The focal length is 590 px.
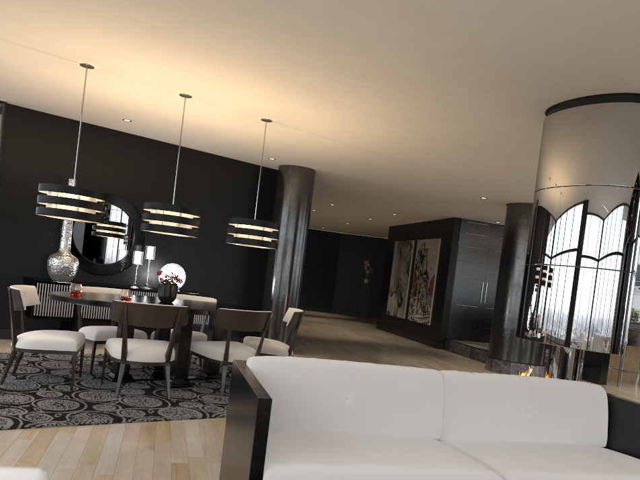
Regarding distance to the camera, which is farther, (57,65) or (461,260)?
(461,260)

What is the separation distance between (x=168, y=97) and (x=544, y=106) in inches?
136

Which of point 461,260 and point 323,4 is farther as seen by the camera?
point 461,260

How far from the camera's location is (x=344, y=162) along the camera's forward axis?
315 inches

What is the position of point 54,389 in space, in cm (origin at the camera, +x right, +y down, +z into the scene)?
(-216, 121, 476)

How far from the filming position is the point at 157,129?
292 inches

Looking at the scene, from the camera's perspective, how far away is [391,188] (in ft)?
31.6

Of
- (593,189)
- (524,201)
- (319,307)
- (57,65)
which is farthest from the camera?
(319,307)

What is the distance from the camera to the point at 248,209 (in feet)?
29.3

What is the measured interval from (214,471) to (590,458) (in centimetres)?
200

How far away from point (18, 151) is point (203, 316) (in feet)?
9.65

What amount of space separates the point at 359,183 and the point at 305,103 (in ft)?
13.6

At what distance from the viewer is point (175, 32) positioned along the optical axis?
4.24 m

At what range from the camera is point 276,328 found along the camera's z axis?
8528 mm

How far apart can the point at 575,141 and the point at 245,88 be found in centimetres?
275

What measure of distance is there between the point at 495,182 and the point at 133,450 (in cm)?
612

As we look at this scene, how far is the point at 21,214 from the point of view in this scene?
7125 millimetres

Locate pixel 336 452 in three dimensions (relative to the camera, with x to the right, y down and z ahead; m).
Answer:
(0.07, 0.83, 2.27)

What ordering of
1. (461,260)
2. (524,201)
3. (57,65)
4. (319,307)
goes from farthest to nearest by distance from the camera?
(319,307), (461,260), (524,201), (57,65)

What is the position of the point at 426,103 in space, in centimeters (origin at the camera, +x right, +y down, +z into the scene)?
(89, -114, 506)

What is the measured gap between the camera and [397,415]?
2729 mm

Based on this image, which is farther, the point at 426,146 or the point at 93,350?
the point at 426,146

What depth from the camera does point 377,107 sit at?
5.35 metres
